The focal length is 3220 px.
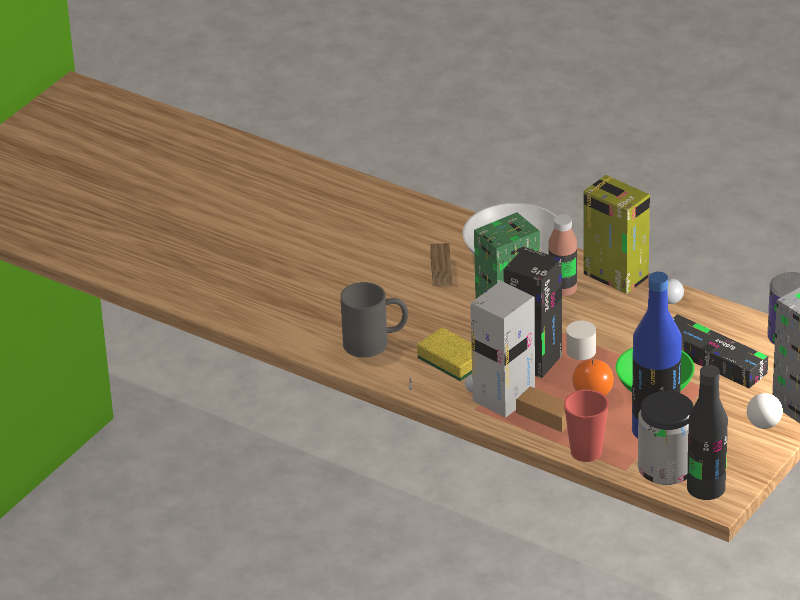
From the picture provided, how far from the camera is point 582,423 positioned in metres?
5.01

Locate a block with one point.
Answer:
[441,264]

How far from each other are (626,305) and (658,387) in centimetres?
38.6

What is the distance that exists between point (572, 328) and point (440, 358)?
0.733 ft

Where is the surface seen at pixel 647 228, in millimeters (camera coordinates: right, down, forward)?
(415, -120, 5389)

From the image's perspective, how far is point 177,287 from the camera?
17.973ft

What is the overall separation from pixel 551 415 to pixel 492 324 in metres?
0.18

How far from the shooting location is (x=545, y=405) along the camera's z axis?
514.0 centimetres

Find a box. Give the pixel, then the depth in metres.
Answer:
(502,347), 5.083 metres

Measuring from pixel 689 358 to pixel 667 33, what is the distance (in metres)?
2.56

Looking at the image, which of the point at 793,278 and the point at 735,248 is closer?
the point at 793,278

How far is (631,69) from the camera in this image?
7532 millimetres

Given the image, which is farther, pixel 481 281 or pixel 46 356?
pixel 46 356

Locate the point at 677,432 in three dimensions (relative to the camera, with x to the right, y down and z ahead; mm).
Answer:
(427, 204, 4953)

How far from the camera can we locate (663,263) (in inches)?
272.26

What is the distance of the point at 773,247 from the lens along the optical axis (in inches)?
273.57

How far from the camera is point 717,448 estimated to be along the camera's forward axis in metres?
4.93

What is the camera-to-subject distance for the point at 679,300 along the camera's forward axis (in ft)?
17.66

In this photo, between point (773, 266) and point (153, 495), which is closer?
point (153, 495)
